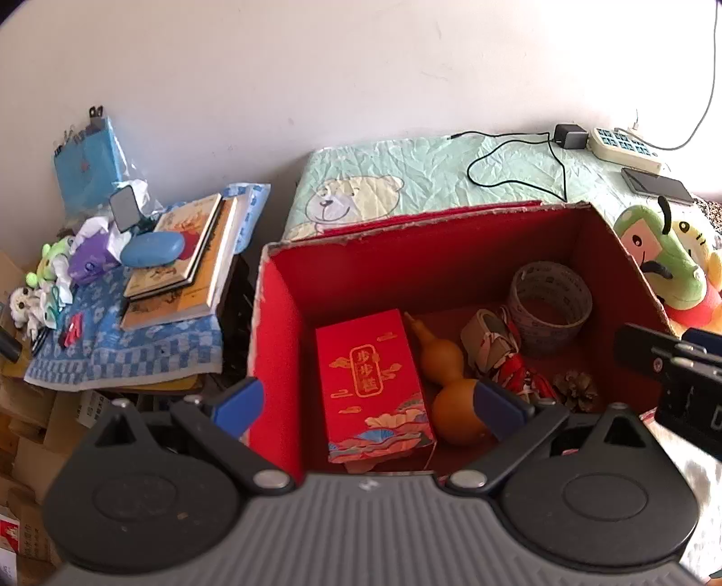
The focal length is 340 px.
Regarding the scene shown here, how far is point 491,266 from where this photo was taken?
1.012ft

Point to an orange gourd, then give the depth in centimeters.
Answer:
[451,401], 24.7 centimeters

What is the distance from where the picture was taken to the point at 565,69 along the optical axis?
45.6cm

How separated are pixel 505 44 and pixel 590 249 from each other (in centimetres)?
45.1

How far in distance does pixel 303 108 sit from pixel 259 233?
34.2 cm

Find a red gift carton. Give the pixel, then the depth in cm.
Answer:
(370, 383), 27.3 cm

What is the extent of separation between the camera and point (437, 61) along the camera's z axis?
0.483m

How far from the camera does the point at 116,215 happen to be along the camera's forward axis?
52.1 cm

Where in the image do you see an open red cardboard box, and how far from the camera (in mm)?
(429,266), 301 mm

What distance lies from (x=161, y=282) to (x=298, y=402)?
1.022 ft

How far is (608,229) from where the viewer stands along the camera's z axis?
229 millimetres

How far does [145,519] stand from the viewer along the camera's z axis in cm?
3.9

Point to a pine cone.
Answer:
[576,390]

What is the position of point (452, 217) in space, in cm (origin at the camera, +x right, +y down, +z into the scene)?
(6.5, -6.5, 25.9)

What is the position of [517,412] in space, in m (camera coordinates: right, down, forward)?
(0.046, 0.036, 0.095)

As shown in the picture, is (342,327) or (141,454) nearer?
(141,454)

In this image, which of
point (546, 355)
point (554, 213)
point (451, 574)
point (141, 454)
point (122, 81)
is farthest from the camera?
point (122, 81)

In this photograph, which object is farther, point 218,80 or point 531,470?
point 218,80

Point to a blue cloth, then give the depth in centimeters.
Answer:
[127,356], 40.1 centimeters

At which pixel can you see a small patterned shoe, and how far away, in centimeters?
(490, 343), 28.1 centimeters

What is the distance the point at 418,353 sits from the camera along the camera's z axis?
1.058 ft

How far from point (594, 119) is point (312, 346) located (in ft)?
2.368

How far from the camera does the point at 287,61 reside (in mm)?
480
